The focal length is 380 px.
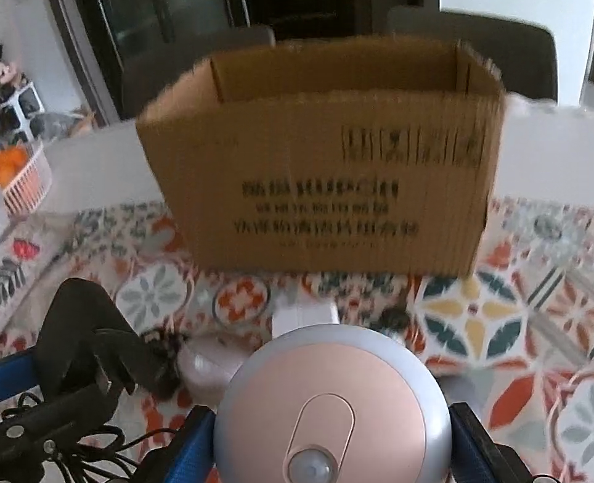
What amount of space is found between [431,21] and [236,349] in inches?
28.71

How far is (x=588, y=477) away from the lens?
0.494 feet

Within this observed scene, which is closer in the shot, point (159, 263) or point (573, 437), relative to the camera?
point (573, 437)

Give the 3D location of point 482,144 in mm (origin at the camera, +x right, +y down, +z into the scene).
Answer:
(103, -59, 194)

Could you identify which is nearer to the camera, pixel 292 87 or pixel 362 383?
pixel 362 383

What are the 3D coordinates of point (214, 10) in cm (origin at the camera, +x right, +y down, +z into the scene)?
(-35.7, -98.1, 135.6)

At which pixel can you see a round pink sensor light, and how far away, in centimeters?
(329, 434), 8.4 centimeters

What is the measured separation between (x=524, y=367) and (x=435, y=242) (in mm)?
109

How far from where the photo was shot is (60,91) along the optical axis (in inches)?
61.35

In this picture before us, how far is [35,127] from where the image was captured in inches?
61.31

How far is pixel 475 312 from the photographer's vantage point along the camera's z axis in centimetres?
25.8

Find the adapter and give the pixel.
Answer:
(76, 330)

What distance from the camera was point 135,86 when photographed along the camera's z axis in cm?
73.2

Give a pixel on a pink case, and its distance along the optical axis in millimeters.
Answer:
[212,372], 229 millimeters

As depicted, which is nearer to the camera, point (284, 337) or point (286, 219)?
point (284, 337)

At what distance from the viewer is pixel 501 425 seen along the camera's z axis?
19.3 cm

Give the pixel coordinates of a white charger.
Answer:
[304, 314]

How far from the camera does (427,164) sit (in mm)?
212

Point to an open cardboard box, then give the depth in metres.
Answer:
[329,175], 0.233 metres

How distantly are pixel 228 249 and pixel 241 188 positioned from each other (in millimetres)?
65

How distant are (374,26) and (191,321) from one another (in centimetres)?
153.8

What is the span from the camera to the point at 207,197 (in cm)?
26.3
